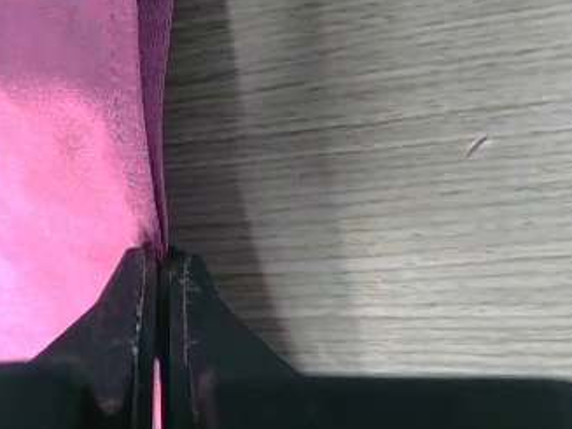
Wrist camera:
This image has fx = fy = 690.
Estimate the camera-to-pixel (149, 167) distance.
approx. 160 mm
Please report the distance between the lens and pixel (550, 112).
approx. 155 mm
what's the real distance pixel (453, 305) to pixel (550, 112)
approx. 52 mm
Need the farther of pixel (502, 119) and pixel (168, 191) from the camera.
pixel (168, 191)
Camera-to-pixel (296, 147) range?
approx. 171 mm
